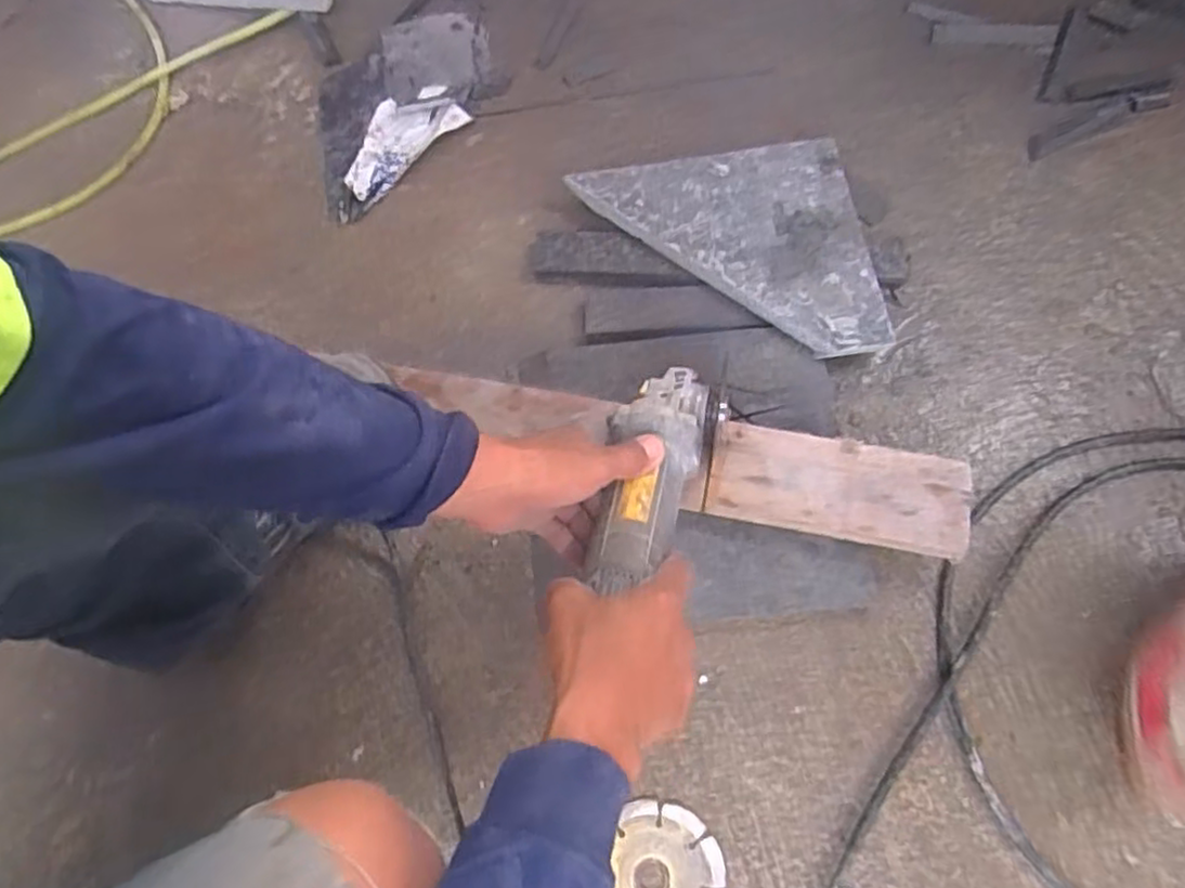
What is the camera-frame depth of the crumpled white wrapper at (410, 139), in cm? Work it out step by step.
Opposite edges: (346, 187), (452, 98)
Physical size across the view ≈ 14.9 cm
Size in the image = sqrt((452 - 346)^2 + (187 - 98)^2) = 138 px
Focal length ≈ 740 px
Depth = focal length * physical size / size in the image = 740 * 14.9 / 138 = 79.9 cm
